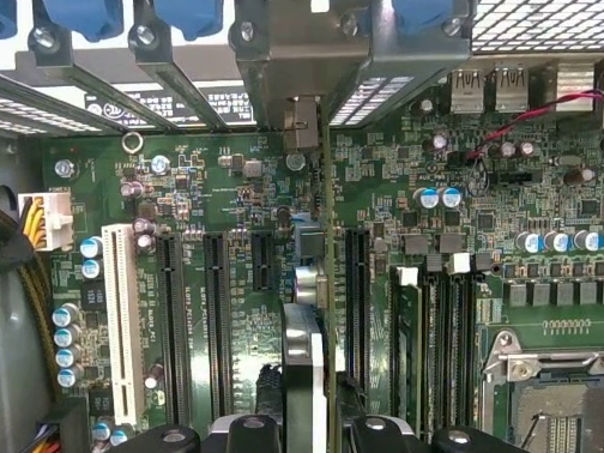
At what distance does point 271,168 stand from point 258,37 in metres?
0.11

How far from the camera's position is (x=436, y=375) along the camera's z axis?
0.700ft

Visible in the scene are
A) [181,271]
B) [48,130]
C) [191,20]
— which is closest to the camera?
[191,20]

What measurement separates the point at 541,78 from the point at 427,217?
69mm

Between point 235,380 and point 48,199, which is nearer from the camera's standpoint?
point 48,199

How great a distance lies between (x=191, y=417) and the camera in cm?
21.0

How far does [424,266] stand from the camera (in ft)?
0.65

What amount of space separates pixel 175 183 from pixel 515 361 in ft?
0.56

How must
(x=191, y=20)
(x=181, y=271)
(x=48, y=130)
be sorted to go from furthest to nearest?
(x=181, y=271)
(x=48, y=130)
(x=191, y=20)

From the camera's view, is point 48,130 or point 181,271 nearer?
point 48,130

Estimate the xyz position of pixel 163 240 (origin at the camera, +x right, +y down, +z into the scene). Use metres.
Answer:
(-0.060, 0.006, 0.201)

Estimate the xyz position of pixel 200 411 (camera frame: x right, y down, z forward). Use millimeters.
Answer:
(-46, 84, 210)

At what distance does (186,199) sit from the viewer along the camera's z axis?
20.4 centimetres

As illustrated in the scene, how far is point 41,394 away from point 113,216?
0.09 meters

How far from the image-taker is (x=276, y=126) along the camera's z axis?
0.642 ft

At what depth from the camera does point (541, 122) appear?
20.8cm

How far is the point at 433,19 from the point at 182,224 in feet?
0.47

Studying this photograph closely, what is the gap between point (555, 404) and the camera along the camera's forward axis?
8.55 inches

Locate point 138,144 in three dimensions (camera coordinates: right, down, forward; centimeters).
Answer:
(-7.1, -3.5, 20.1)

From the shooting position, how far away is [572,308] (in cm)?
21.5

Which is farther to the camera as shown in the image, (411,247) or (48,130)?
(411,247)

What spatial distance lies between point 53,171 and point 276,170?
3.80 inches

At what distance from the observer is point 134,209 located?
0.20 m
